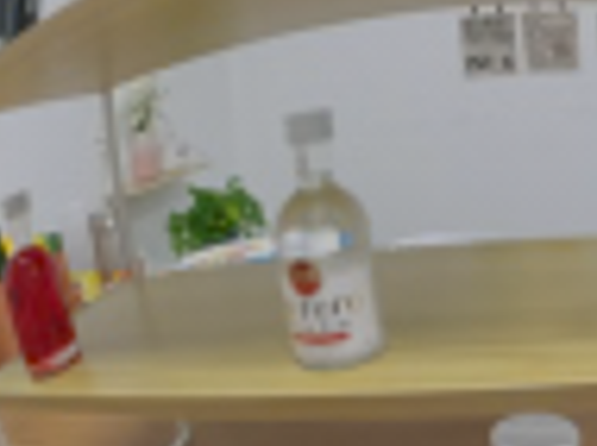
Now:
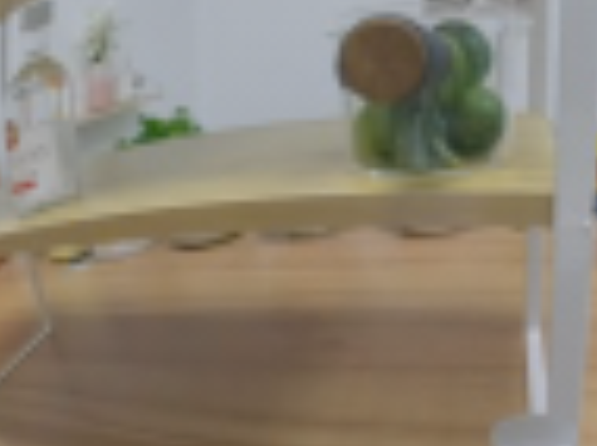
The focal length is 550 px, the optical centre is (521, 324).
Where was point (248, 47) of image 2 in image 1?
[289, 114]
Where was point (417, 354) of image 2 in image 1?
out of view
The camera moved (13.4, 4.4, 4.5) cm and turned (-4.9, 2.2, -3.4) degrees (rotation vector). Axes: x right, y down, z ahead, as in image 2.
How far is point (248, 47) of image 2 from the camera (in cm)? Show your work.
In image 1: (289, 114)
Lens distortion: too large to triangulate
Depth by eye ≈ 168.0 cm
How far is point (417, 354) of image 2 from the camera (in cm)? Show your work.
In image 1: out of view, so can't triangulate
Depth by eye ≈ 37.6 cm
